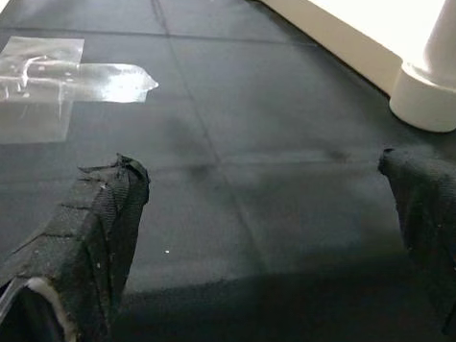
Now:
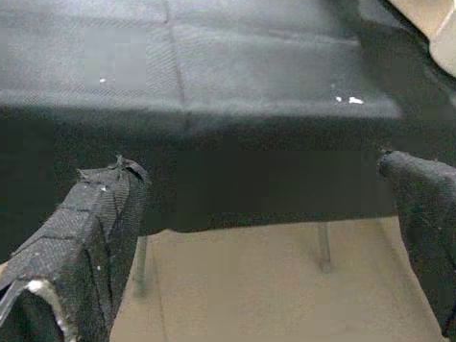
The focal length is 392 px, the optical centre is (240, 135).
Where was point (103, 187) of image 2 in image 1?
on the gripper
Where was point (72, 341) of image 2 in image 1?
on the gripper
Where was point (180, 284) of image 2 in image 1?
out of view
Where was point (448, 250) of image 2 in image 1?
on the gripper
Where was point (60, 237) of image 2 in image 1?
on the gripper
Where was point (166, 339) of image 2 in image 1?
out of view
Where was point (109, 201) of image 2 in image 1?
on the gripper
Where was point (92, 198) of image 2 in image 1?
on the gripper
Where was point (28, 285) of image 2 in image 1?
on the gripper
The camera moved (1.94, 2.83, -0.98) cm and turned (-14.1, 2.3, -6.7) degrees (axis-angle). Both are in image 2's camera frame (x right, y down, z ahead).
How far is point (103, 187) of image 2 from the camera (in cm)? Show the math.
Same point in image 1: it moves with the camera, so can't triangulate
Depth ≈ 7.8 cm
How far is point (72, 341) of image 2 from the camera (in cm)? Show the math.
Same point in image 1: it moves with the camera, so can't triangulate
Depth ≈ 6.5 cm
